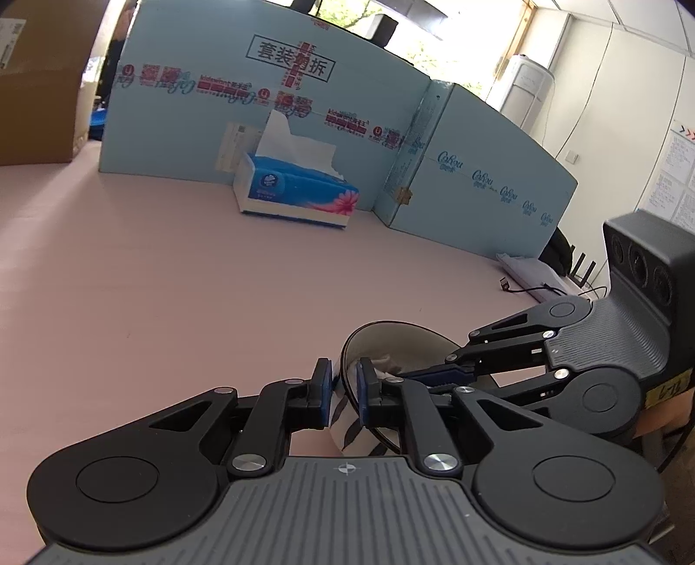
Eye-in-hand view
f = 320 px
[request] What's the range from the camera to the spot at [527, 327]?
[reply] Approximately 18.5 cm.
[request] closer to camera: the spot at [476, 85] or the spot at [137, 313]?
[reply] The spot at [137, 313], by the look of it.
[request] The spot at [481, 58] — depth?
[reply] The depth is 256.1 cm.
